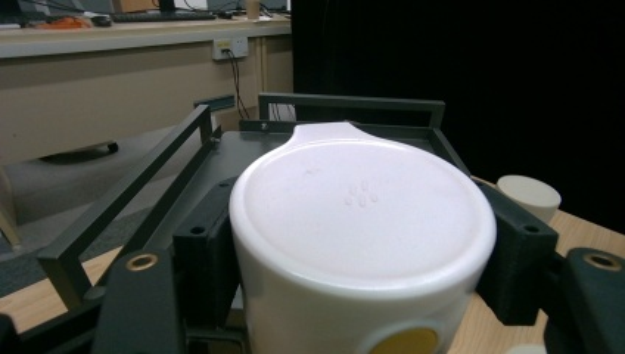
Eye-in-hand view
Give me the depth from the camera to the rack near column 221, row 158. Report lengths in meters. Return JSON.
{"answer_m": 0.361}
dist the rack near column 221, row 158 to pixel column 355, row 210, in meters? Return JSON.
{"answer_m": 0.313}
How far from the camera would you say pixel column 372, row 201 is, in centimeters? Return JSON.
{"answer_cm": 7.3}
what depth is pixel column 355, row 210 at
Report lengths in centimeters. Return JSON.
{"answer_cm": 7.0}
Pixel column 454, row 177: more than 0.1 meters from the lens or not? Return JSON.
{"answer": false}
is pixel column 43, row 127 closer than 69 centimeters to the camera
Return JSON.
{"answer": false}
